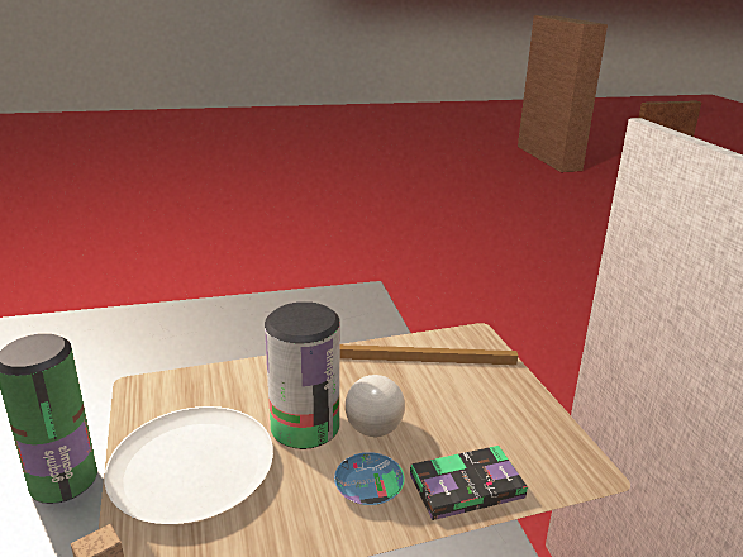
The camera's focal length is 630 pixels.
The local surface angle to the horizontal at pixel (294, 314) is 0 degrees.
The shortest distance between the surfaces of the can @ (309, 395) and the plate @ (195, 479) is 0.6 cm.
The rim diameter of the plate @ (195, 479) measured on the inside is 13.7 cm.
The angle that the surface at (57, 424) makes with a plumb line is 0 degrees.
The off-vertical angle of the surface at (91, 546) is 90 degrees.
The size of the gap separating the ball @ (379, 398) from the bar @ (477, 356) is 8.8 cm.
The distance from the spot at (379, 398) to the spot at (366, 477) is 6.8 cm.
